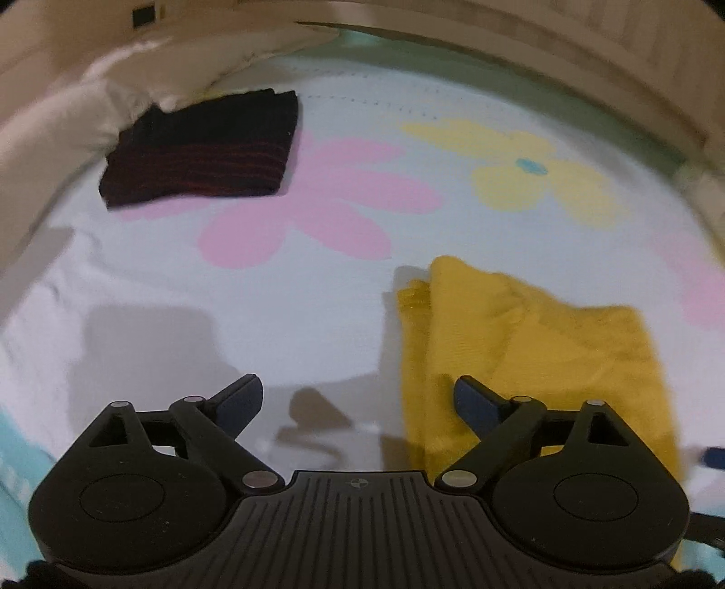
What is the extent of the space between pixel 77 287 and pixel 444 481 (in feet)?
0.922

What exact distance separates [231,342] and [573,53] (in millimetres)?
1099

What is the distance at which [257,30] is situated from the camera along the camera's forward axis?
1.749 ft

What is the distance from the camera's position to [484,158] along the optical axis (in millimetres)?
372

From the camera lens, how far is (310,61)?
0.546 m

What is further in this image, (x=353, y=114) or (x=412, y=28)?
(x=412, y=28)

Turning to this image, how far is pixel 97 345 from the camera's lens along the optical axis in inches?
6.91

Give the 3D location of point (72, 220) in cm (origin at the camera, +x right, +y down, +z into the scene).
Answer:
(-28.5, -8.5, 23.9)

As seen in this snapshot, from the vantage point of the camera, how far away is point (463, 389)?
0.120 metres

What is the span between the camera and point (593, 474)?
0.177ft

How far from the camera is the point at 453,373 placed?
0.161m

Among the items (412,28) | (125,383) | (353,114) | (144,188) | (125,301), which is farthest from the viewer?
(412,28)

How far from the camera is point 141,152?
0.917ft

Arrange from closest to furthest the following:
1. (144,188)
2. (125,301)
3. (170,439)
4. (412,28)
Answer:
(170,439)
(125,301)
(144,188)
(412,28)

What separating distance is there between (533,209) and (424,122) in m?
0.196

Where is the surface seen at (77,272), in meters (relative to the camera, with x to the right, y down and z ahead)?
(-0.232, -0.028, 0.207)

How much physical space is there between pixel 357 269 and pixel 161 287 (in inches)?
5.56

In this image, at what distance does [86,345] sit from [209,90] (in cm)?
45.2

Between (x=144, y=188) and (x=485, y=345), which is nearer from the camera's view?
(x=485, y=345)

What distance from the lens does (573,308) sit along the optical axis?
239mm

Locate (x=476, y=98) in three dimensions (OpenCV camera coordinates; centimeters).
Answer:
(21.7, -38.8, 52.1)

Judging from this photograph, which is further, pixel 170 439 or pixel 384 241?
pixel 384 241

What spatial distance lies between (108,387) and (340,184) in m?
0.251
